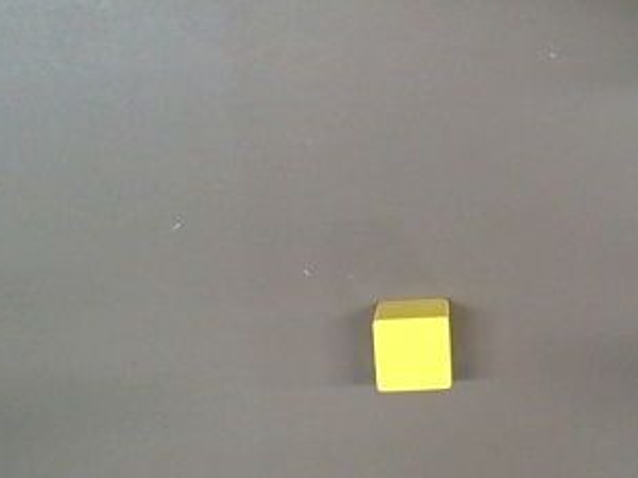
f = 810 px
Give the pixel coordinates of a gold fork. Not in view
Locate the block with one point. 410,346
